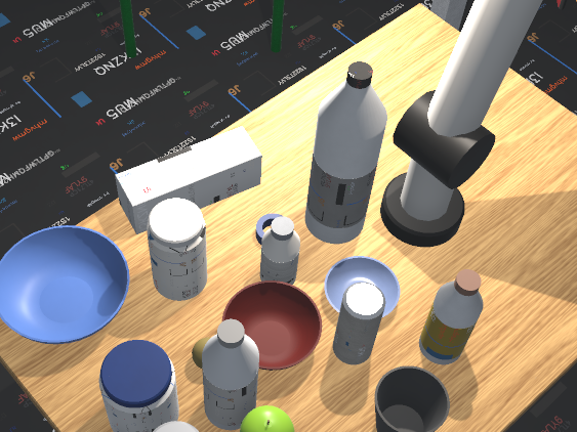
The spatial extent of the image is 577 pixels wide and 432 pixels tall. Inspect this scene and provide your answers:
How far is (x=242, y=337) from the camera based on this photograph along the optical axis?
3.246ft

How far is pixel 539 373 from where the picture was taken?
121.5 centimetres

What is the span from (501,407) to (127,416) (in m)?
0.486

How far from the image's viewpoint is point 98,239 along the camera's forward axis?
1245 mm

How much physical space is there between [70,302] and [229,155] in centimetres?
30.8

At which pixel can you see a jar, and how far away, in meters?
(138, 390), 1.027 meters

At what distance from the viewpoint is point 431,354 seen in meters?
1.201

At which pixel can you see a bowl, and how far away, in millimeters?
(60, 285), 1245 millimeters

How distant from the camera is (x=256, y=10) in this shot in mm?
2486

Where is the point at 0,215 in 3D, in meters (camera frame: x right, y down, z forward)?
(-0.660, -0.001, 2.050)

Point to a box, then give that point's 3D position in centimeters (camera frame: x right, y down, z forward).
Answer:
(191, 176), at (-13.8, -5.6, 128.2)

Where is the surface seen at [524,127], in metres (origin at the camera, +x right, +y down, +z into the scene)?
(0.378, -0.142, 1.466)

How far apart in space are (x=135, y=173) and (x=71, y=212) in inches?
32.99

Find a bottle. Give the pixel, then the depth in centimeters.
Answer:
(452, 318), 111.6 centimeters

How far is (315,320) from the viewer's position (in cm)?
120.1

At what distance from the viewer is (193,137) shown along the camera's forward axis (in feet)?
7.265

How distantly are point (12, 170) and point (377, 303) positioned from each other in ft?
4.235

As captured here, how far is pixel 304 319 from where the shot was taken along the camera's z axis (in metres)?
1.219
